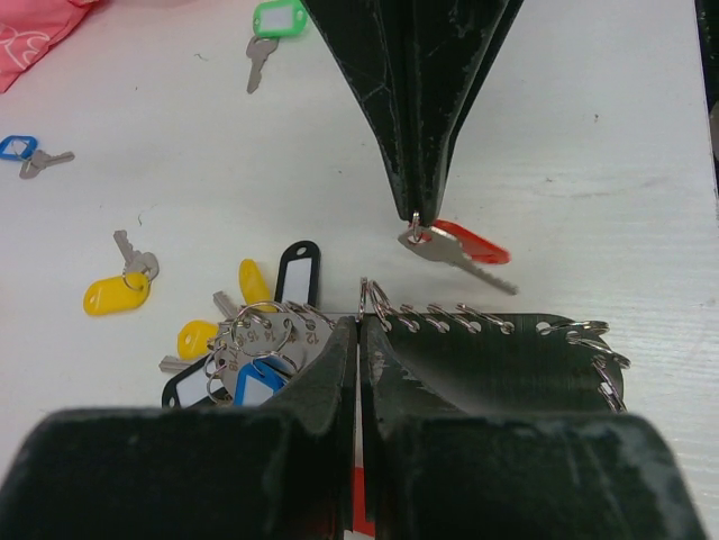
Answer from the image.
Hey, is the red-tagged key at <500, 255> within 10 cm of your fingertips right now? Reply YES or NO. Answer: YES
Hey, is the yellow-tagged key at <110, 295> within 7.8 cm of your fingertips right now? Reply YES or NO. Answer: NO
